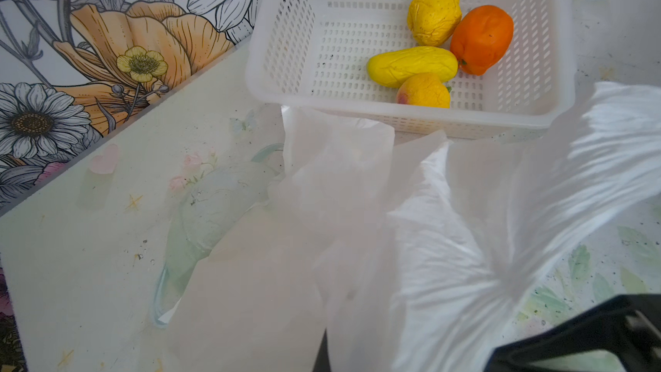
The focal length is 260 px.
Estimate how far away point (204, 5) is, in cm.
40.7
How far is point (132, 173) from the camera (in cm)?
40.7
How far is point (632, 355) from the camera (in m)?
0.11
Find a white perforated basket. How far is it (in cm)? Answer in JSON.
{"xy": [334, 9], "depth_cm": 43.6}
